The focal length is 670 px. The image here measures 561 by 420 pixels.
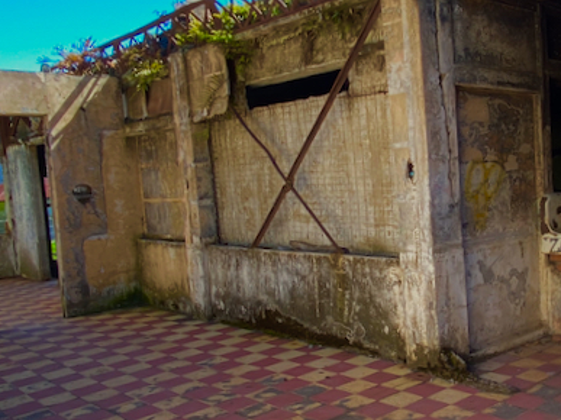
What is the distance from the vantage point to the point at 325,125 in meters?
7.56

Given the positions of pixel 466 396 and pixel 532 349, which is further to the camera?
pixel 532 349

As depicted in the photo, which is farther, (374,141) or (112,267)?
(112,267)

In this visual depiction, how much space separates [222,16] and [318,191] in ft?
8.67

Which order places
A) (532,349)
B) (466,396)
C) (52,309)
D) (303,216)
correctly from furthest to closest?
(52,309) → (303,216) → (532,349) → (466,396)

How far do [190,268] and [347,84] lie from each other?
158 inches

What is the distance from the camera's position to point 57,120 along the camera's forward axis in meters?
10.6

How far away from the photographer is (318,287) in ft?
25.3

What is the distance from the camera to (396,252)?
6.71m

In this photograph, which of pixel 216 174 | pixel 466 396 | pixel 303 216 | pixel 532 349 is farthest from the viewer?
pixel 216 174

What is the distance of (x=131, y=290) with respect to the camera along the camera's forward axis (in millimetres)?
11403

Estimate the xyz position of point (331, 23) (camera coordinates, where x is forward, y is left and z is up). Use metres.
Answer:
(7.33, -0.58, 2.01)

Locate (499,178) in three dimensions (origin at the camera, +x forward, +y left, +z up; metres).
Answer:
(6.59, -2.25, 0.33)

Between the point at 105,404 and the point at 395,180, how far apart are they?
131 inches

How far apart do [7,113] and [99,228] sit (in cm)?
203

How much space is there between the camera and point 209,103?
931 centimetres

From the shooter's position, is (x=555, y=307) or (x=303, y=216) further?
(x=303, y=216)

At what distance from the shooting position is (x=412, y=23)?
20.0 ft

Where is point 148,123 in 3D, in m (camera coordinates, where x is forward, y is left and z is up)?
(10.76, 1.88, 1.29)

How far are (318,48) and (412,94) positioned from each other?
5.77 ft

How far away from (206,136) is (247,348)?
3197 millimetres

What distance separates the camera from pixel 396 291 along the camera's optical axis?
21.5ft

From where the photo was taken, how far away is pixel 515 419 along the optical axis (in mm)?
4753
